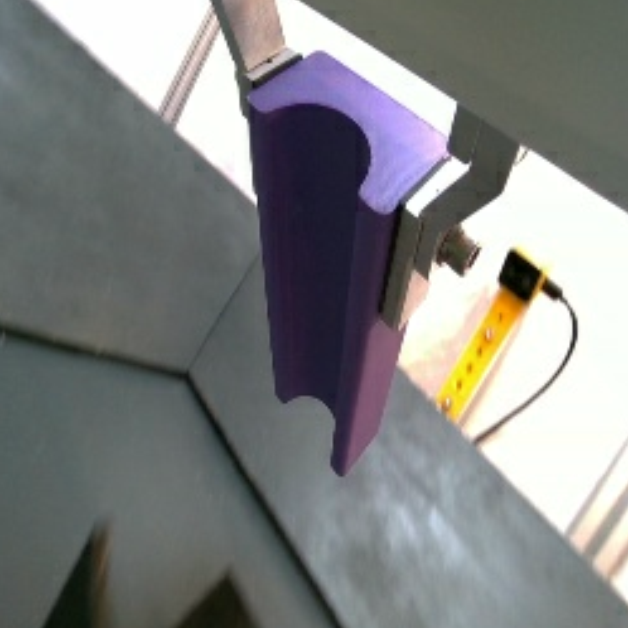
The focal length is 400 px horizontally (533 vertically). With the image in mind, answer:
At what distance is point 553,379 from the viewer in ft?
1.460

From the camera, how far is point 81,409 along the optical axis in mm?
289

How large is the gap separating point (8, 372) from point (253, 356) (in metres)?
0.234

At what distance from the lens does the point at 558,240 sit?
0.496 meters

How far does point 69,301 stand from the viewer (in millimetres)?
324

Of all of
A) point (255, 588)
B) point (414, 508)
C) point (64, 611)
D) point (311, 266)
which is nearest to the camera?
point (64, 611)

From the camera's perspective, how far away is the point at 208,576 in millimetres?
261

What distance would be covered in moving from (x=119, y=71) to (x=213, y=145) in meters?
0.267

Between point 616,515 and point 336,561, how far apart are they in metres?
0.289

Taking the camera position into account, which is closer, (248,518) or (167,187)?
(248,518)

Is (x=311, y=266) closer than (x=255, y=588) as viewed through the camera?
Yes

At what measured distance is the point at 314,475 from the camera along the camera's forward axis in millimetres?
374

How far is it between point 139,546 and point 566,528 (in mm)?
445

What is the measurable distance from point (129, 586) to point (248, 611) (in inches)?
2.68

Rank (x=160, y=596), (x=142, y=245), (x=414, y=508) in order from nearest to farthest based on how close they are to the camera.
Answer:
(x=160, y=596)
(x=414, y=508)
(x=142, y=245)

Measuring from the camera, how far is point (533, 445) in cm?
47.1

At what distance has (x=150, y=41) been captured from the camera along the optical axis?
0.861m

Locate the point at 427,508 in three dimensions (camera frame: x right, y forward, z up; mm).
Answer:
(105, 366, -135)

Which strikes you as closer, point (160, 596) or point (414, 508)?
point (160, 596)

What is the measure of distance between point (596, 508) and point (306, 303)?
38.8 cm

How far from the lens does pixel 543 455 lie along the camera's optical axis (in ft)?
1.524

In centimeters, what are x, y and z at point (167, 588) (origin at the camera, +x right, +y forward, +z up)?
(-8.7, 23.2, -12.3)

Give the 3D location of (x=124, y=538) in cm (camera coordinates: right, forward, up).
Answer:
(-11.5, 23.6, -10.3)
